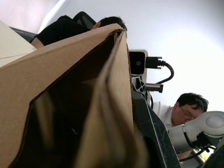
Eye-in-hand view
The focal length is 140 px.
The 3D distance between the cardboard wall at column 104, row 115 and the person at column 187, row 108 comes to 103 centimetres.
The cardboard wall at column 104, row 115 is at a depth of 5 centimetres.
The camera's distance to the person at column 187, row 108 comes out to 93 centimetres.
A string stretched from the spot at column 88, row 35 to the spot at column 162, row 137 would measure 6 centimetres.
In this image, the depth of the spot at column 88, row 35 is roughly 6 centimetres.
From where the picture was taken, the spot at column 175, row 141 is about 33 centimetres away.
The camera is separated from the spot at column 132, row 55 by 23 centimetres.
